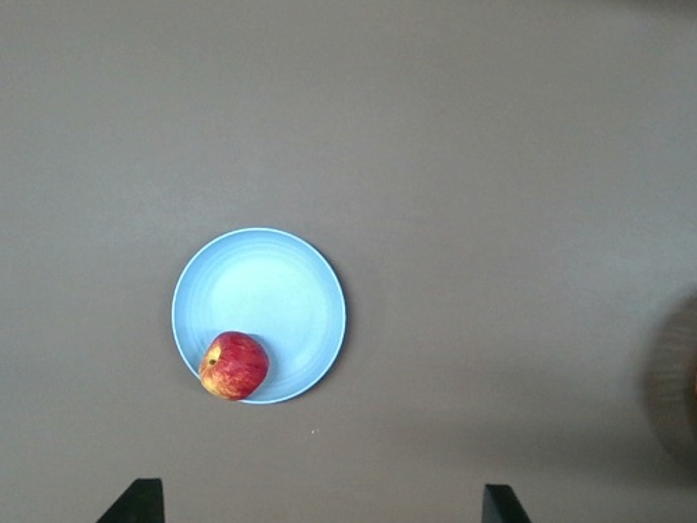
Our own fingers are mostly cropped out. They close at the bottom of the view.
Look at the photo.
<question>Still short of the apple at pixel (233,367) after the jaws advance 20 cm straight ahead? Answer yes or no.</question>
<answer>yes</answer>
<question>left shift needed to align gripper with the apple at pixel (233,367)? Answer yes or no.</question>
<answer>yes</answer>
